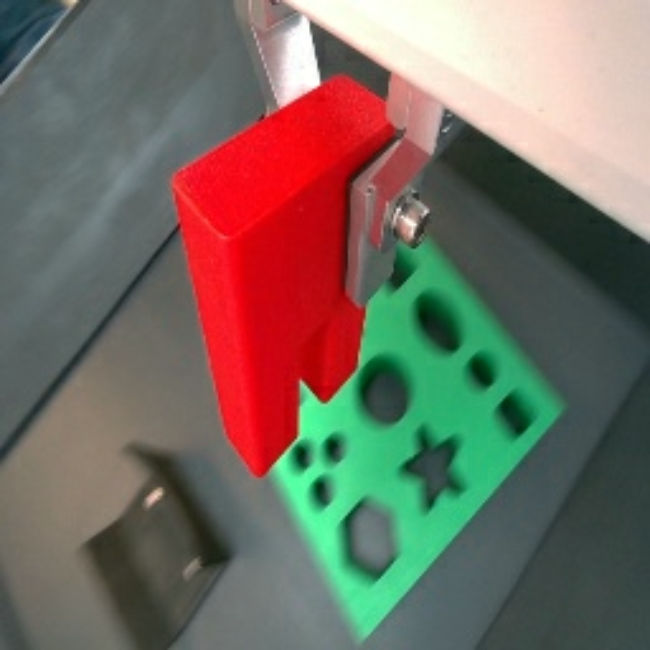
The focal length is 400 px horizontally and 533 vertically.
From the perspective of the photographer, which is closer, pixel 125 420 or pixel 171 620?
pixel 171 620

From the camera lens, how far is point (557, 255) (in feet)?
1.382

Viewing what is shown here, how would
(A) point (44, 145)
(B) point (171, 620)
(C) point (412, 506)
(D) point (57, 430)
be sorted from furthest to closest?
(D) point (57, 430) > (A) point (44, 145) > (B) point (171, 620) > (C) point (412, 506)

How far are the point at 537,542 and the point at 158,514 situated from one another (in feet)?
1.269

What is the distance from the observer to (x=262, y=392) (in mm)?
140

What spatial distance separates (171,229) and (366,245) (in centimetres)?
46.3

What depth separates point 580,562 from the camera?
1.083ft

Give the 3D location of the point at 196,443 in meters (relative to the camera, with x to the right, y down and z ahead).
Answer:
(-0.139, 0.102, 0.456)

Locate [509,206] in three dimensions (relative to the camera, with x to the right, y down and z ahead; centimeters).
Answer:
(21.2, -9.8, 43.6)

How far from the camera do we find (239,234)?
0.099m

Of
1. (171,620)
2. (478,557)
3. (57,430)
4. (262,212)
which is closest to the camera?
(262,212)

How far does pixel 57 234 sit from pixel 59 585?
0.309 meters

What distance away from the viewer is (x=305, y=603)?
0.392 m

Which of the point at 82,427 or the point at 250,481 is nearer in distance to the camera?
the point at 250,481

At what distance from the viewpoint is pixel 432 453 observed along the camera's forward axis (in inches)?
15.68

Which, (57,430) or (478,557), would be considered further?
(57,430)

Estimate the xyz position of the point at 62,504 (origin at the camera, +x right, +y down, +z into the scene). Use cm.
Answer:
(-30.6, 16.1, 47.1)

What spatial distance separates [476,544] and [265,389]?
1.052ft

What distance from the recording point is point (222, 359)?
0.438ft

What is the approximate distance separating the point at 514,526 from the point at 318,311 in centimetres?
33.1

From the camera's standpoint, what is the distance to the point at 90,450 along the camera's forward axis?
480 mm

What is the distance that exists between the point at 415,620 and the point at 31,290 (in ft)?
1.695

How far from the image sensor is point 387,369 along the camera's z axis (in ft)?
1.370
